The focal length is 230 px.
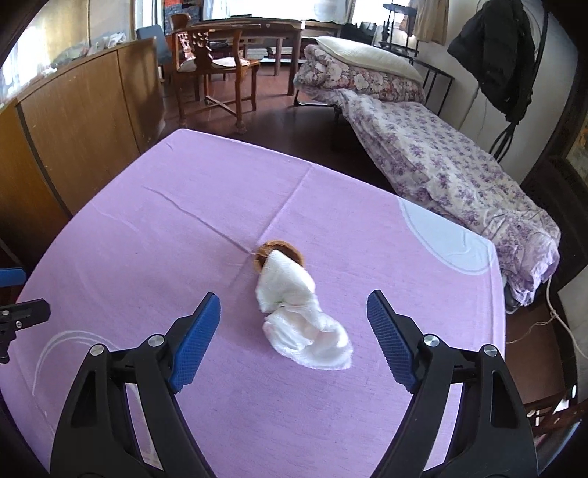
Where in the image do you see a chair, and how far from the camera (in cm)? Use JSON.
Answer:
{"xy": [217, 70], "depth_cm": 92.6}

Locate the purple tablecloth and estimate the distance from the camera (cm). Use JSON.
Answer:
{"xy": [184, 228], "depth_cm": 18.1}

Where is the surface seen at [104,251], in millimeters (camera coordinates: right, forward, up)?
(-177, 155, -15)

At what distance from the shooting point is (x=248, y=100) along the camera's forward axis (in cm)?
154.5

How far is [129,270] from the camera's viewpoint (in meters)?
0.149

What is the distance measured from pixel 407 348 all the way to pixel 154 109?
1.580m

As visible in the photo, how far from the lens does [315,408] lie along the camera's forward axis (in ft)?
0.356

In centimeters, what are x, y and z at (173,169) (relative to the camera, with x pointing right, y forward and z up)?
(-14.4, 23.1, 7.8)

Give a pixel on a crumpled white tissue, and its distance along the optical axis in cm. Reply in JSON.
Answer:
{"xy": [300, 311], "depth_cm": 12.6}

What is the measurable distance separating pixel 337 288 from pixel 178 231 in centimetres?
14.1

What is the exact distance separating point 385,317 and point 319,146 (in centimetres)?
126.9

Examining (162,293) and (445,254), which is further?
(445,254)

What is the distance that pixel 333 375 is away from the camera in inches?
4.84

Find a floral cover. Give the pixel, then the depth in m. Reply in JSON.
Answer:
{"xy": [441, 158], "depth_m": 0.619}

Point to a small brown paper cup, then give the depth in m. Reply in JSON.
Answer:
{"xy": [293, 252], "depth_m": 0.158}

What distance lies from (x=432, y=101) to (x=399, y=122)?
0.842 metres

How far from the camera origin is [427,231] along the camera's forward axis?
21.1 cm

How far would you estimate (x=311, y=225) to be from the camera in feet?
0.648

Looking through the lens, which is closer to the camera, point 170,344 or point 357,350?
point 170,344

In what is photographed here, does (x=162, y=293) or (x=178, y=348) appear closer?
(x=178, y=348)

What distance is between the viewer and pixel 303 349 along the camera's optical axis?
119 millimetres

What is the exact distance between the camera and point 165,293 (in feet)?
0.470
